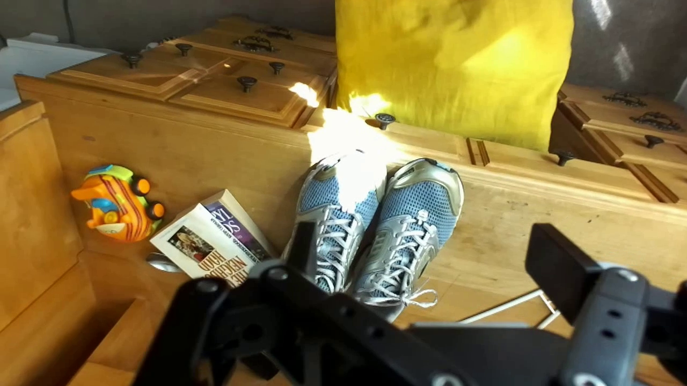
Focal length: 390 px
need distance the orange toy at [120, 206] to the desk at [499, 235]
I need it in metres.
The distance separating the orange toy at [120, 206] and the desk at [499, 235] is roughly 0.536 m.
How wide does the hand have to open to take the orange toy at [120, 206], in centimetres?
Edge to edge, the orange toy at [120, 206] spans 10.3 cm.
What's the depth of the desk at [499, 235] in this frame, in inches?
The estimated depth of the desk at [499, 235] from the camera is 21.7 in.
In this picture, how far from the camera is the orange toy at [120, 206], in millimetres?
Looking through the camera, the orange toy at [120, 206] is about 559 mm away.
